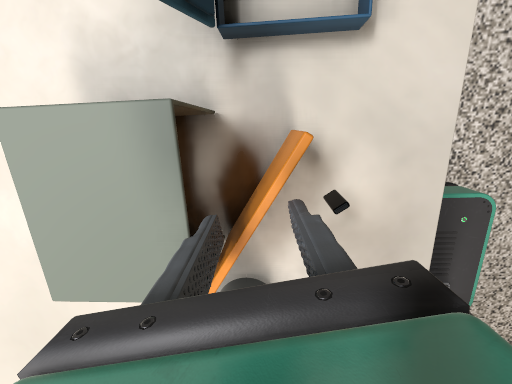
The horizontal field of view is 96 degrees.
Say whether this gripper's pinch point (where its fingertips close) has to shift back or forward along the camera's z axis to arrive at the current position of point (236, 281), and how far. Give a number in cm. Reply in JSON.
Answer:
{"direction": "forward", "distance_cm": 12.8}

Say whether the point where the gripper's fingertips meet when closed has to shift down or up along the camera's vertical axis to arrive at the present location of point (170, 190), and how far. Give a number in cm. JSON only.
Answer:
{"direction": "up", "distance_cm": 2.4}

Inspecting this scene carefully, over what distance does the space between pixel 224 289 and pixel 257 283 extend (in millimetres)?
45

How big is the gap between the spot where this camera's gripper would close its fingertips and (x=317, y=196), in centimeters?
12.7

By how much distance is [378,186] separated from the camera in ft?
0.908

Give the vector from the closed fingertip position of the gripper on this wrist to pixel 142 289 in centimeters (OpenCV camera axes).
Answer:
(-9.3, 5.7, 0.8)

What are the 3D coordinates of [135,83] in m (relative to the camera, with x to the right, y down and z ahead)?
(-0.136, -0.123, 0.263)

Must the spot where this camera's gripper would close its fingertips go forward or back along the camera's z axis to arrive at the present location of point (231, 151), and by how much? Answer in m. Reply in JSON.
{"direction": "forward", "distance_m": 0.092}

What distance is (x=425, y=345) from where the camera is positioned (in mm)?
45

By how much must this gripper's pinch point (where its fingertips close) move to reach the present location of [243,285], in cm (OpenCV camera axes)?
(-1.6, 9.8, 11.7)

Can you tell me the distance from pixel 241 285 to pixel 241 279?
0.013m

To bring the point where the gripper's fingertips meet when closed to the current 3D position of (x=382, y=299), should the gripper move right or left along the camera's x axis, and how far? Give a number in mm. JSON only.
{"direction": "right", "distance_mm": 32}

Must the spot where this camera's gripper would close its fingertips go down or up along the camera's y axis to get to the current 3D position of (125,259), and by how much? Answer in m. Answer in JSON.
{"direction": "down", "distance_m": 0.031}

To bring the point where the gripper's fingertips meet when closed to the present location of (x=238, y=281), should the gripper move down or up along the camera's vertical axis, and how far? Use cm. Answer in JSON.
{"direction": "down", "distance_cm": 9.6}

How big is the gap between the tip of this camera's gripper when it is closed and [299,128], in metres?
0.135

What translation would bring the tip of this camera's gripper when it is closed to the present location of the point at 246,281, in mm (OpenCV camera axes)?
(-12, 95, 124)

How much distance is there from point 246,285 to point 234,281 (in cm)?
2.1

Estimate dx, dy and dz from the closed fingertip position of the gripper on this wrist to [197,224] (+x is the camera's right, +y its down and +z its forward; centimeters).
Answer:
(-7.6, 1.9, 12.1)

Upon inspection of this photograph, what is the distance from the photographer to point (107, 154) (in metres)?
0.163

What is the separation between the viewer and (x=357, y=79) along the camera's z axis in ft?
0.812
